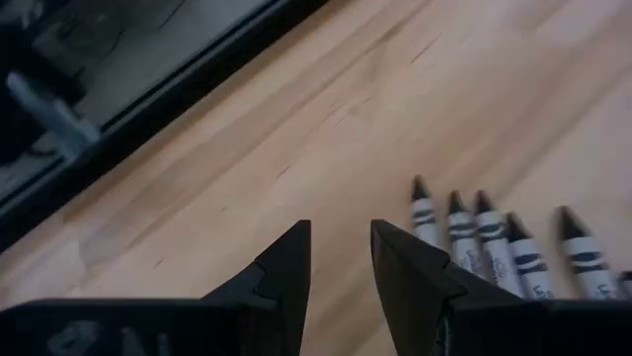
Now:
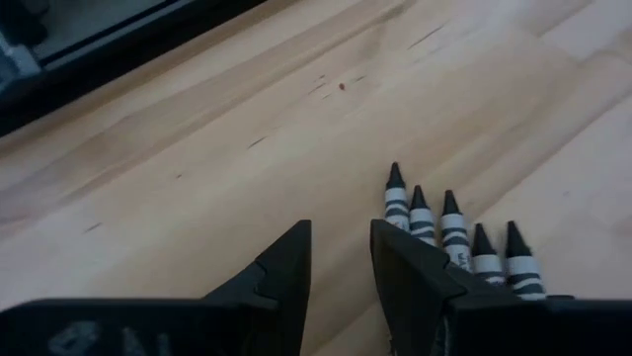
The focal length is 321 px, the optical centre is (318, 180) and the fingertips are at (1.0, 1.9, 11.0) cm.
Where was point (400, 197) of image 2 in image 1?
[427, 206]
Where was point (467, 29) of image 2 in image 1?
[462, 36]
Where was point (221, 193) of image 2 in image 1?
[261, 220]
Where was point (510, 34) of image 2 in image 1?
[502, 34]
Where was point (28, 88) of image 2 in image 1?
[92, 153]
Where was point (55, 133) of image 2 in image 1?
[117, 187]
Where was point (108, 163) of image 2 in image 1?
[163, 206]
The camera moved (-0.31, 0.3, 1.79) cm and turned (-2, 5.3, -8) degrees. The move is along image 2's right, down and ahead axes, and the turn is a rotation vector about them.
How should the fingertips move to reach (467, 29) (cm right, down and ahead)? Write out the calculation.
In image 1: (462, 36)
Lens distortion: small
Corrected for the turn = (462, 36) rotated by (2, -5.3, 8) degrees = (448, 47)
Disparity in x = 448 - 467 = -19 px
Pixels from centre = 448 - 318 = 130 px
Depth = (focal length * move right - pixels from centre * move ahead) / disparity = (321 * (-0.31) - 130 * 1.79) / (-19) = (-99.51 - 232.7) / (-19) = -332.21 / (-19) = 17.5 cm
Right of the camera: about 8.2 cm
Down from the camera: about -8.4 cm
Offset = (right, down, depth) - fingertips = (8.2, -8.4, 17.5) - (1.0, 1.9, 11.0) = (7.2, -10.3, 6.5) cm
Would closing now pinch that exact spot? no
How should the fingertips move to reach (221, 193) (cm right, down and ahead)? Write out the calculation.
In image 1: (261, 220)
Lens distortion: small
Corrected for the turn = (261, 220) rotated by (2, -5.3, 8) degrees = (226, 199)
Disparity in y = 199 - 193 = 6 px, too small to triangulate
Depth by eye: about 13.6 cm
Right of the camera = (x - centre x) * depth / focal length = (221 - 318) * 13.6 / 321 = -4.1 cm
Down from the camera = (y - centre y) * depth / focal length = (193 - 180) * 13.6 / 321 = 0.6 cm
Offset = (right, down, depth) - fingertips = (-4.1, 0.6, 13.6) - (1.0, 1.9, 11.0) = (-5.1, -1.3, 2.6) cm
Would closing now pinch that exact spot? no
